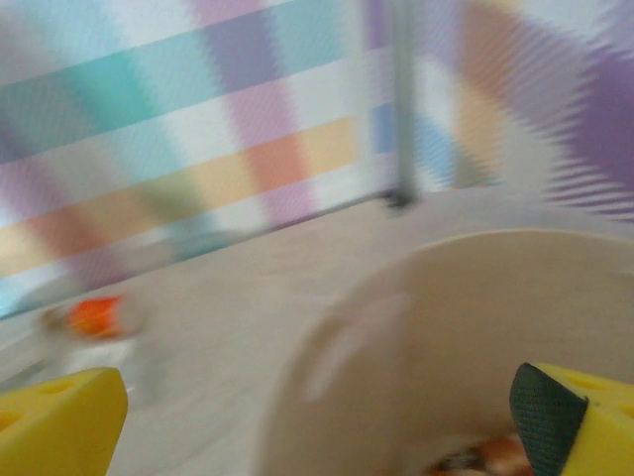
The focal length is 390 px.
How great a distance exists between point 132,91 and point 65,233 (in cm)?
26.0

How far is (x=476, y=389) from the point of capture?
1.111ft

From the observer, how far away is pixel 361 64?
21.86 inches

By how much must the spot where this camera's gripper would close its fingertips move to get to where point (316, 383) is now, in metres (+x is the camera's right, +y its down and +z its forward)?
(0.001, 0.043, 0.118)

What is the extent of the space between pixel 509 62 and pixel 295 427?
367 millimetres

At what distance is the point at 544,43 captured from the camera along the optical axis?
12.46 inches

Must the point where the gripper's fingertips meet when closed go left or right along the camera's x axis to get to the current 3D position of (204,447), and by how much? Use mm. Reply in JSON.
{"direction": "left", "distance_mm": 130}

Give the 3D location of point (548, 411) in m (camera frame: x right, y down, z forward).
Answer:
(0.049, 0.036, 0.080)

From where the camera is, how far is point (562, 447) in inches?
3.00

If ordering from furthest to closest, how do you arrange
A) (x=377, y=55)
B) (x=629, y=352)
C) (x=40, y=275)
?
1. (x=40, y=275)
2. (x=377, y=55)
3. (x=629, y=352)

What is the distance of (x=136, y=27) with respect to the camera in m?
0.451

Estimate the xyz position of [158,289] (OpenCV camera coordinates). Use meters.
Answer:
(-0.259, 0.084, 0.655)

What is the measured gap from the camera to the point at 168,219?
0.638 metres

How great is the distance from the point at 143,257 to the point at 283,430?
1.855ft

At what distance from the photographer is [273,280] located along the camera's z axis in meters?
0.621

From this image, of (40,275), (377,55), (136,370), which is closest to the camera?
(136,370)

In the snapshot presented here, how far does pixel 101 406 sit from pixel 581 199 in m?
0.381

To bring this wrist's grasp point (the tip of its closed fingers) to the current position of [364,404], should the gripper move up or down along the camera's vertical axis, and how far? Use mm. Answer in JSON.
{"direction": "down", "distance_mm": 78}

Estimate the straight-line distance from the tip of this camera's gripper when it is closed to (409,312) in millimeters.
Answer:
171

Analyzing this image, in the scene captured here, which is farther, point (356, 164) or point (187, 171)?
point (356, 164)

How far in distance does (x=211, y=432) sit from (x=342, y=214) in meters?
0.402

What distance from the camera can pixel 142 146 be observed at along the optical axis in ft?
1.793

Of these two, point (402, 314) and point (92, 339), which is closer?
point (402, 314)

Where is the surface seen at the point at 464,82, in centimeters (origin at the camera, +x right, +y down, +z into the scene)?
(17.6, -18.1, 44.8)

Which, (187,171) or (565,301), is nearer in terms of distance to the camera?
(565,301)

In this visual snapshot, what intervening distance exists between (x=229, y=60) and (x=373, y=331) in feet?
1.372

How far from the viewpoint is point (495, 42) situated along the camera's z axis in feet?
1.224
